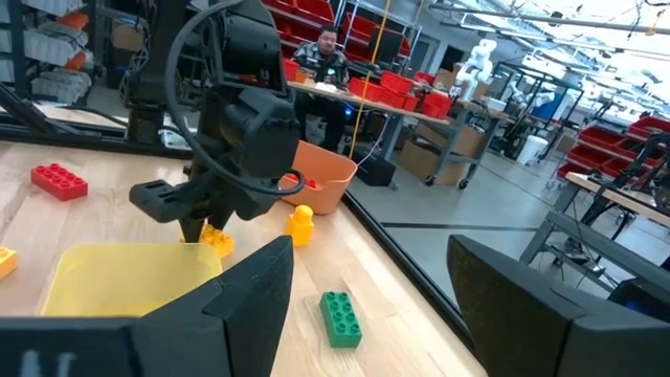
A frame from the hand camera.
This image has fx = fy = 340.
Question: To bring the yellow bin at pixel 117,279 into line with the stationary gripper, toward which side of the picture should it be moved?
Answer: right

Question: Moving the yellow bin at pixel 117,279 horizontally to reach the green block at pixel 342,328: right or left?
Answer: right

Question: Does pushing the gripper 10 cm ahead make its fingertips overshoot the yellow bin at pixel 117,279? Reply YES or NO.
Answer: NO

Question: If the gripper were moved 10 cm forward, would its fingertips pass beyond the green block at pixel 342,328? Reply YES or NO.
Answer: NO

